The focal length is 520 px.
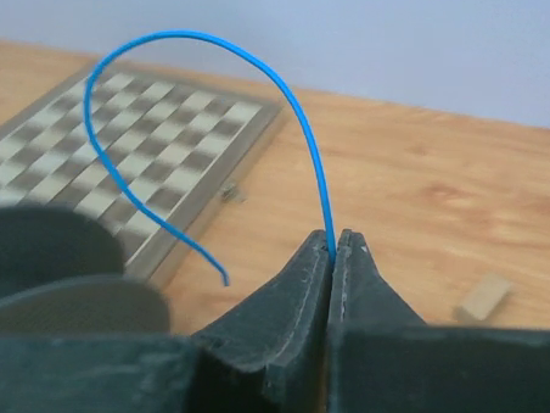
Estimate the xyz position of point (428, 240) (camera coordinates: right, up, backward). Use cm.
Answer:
(15.4, -3.4, -50.8)

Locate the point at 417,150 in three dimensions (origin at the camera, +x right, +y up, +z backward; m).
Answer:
(0.170, 0.066, -0.602)

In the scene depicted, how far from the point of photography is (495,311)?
429 millimetres

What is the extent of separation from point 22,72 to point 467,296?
67.2 centimetres

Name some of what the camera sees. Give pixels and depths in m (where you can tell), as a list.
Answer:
- small wooden block [481,297]: 0.429 m
- cable [174,33]

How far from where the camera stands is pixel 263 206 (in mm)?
558

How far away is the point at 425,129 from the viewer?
0.628 meters

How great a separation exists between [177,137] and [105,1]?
25.6 centimetres

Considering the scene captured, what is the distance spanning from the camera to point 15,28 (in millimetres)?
818

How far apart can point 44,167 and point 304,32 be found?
0.334 meters

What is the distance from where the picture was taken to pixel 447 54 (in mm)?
595

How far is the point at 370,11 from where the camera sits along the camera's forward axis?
0.594 meters

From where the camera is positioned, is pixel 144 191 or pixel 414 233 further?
pixel 144 191

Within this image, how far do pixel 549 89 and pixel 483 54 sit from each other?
9.1 centimetres

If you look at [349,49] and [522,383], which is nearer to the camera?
[522,383]

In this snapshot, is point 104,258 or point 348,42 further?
point 348,42

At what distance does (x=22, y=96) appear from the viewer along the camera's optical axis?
0.732m

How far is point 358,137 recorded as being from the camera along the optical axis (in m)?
0.627
